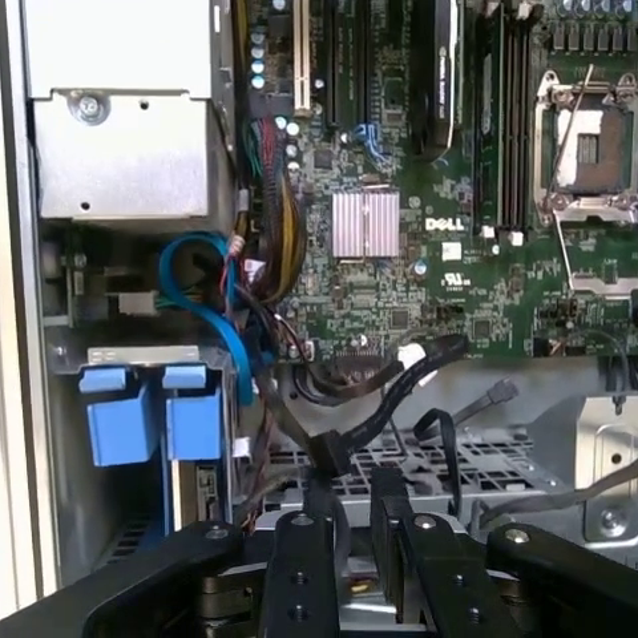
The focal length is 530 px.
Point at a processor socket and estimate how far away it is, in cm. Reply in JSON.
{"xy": [594, 148], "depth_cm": 35.2}
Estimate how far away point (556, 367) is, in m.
0.378
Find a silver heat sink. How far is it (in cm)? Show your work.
Position in the image: (364, 221)
Edge pixels: (332, 223), (399, 223)
Apparent span = 399 - 332 = 67 px
Real span ≈ 4.2 cm
Depth = focal length × real span / apparent span = 530 × 4.2 / 67 = 33.2 cm
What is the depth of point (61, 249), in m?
0.215
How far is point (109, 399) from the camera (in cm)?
21.5
